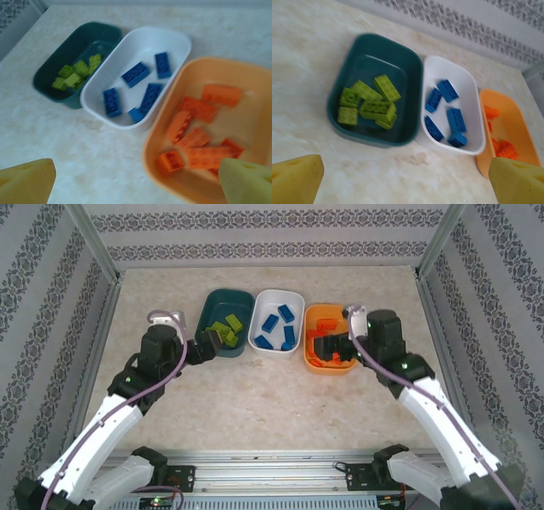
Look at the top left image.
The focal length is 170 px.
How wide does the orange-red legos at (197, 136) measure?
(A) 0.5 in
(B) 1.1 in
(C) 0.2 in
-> B
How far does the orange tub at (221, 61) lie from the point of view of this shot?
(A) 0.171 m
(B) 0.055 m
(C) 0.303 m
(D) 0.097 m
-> C
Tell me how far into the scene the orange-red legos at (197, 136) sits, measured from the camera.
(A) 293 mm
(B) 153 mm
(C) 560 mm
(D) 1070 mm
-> A
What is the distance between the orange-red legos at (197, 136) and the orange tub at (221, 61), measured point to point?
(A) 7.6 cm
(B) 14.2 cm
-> B
